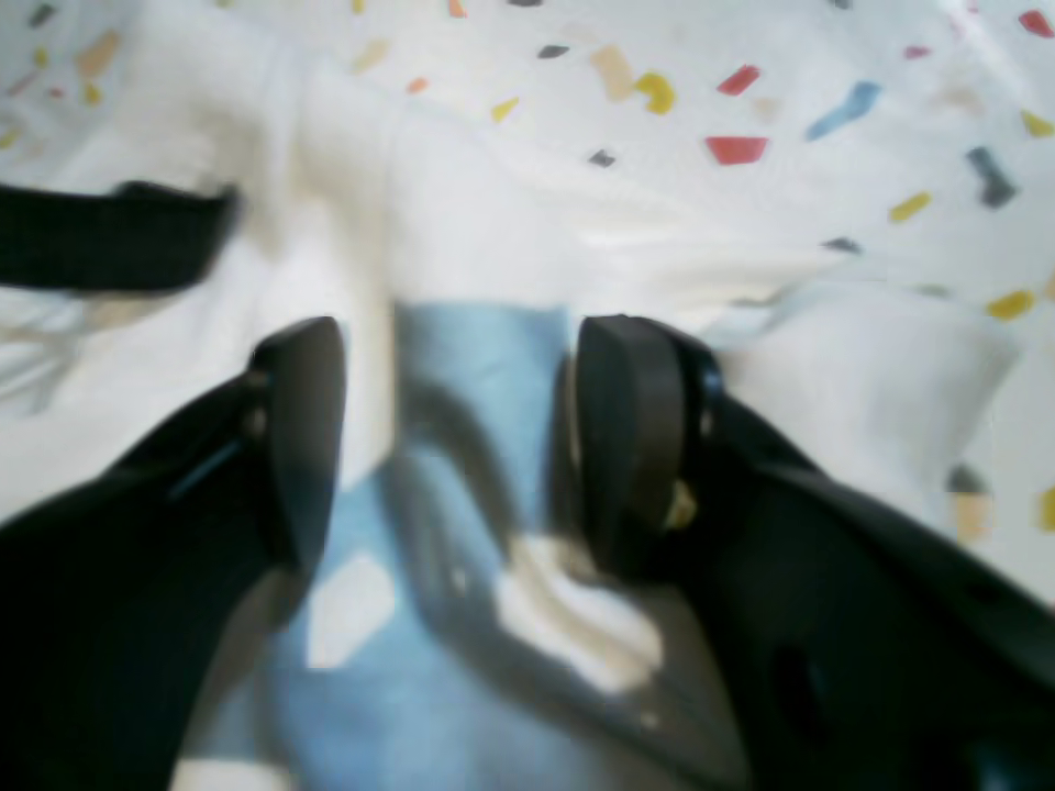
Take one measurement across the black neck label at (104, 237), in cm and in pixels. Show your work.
Real span: about 2.6 cm
Edge pixels: (104, 195), (104, 291)
Span in the image = 291 - 195 = 96 px
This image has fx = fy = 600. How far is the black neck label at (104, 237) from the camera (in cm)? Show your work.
Distance = focal length * real span / span in the image = 600 * 2.6 / 96 = 16.2 cm
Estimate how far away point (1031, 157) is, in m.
0.120
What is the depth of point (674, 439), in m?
0.080
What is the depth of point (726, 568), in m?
0.081
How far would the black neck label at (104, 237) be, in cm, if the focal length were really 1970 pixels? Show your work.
Distance = focal length * real span / span in the image = 1970 * 2.6 / 96 = 53.4 cm
